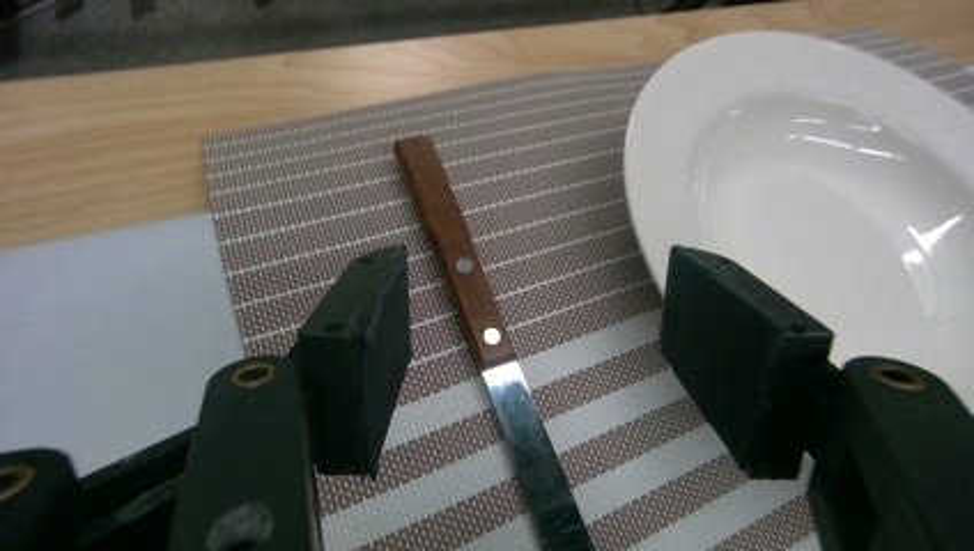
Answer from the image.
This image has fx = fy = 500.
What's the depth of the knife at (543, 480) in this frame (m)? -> Approximately 0.162 m
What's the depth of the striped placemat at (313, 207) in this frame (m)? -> Approximately 0.198 m
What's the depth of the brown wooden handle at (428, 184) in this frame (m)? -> Approximately 0.201 m
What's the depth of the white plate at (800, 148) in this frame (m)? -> Approximately 0.245 m
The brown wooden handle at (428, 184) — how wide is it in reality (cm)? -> Approximately 1.4 cm
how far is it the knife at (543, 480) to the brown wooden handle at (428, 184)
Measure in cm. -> Approximately 11.8 cm
